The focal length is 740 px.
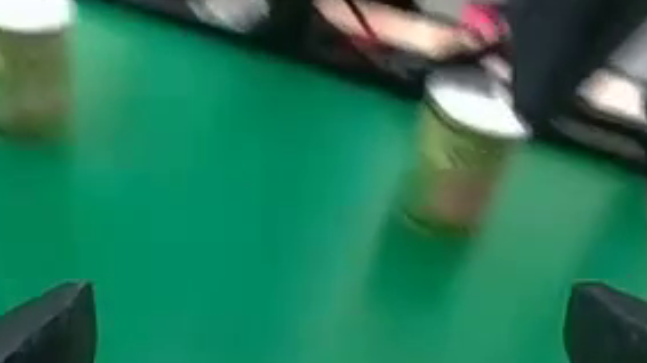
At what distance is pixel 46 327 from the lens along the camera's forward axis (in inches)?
3.34

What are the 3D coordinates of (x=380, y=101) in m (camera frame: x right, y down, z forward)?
(0.051, -0.074, 0.689)

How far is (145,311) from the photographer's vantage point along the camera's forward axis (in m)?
0.433

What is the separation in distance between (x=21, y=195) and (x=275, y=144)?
0.204 meters

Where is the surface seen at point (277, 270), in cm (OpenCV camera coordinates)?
(-3.1, 5.9, 48.9)

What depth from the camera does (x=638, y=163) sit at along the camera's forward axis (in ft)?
2.282

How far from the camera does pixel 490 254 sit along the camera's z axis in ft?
1.816

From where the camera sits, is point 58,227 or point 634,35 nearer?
point 634,35

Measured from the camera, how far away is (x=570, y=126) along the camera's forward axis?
720 mm

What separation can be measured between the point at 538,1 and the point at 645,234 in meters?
0.461

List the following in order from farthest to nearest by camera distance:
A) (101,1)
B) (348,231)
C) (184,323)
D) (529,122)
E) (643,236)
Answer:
(101,1)
(643,236)
(348,231)
(184,323)
(529,122)

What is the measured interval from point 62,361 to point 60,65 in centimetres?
45.5

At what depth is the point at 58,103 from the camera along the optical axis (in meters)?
0.521

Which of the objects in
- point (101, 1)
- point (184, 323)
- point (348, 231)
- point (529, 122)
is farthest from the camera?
point (101, 1)

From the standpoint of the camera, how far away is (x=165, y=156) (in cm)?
55.5

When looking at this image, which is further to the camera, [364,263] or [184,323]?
[364,263]

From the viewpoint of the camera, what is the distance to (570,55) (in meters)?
0.220

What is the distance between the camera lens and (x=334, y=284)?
1.611 ft

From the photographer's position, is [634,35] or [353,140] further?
[353,140]

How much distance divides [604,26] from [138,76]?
0.483 meters

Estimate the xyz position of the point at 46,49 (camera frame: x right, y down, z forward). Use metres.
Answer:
(-0.187, -0.089, 0.486)

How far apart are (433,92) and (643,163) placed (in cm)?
28.2

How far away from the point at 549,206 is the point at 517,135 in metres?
0.148
